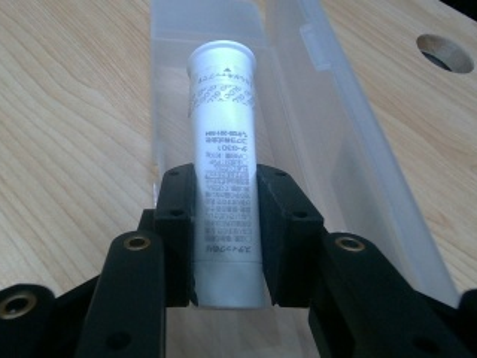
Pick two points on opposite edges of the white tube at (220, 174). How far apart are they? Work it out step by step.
True span ~ 1.8 cm
Edge pixels: (195, 176), (255, 173)
Apparent span = sqrt((255 - 195)**2 + (176 - 173)**2) = 60 px
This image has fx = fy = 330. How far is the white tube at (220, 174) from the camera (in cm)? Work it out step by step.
Depth = focal length * true span / apparent span = 330 * 1.8 / 60 = 9.9 cm
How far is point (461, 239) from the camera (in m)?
0.174
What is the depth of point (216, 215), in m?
0.093
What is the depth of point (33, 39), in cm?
19.8
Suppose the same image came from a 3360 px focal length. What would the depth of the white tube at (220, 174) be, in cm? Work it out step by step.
Depth = focal length * true span / apparent span = 3360 * 1.8 / 60 = 100.8 cm
